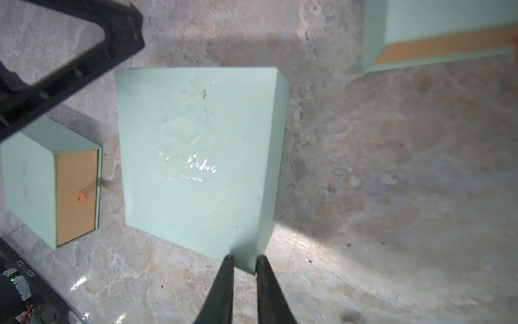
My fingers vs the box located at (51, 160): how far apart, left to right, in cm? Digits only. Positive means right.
-15.6
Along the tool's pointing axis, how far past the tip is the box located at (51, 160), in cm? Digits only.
6.5
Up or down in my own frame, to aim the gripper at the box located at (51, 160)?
up
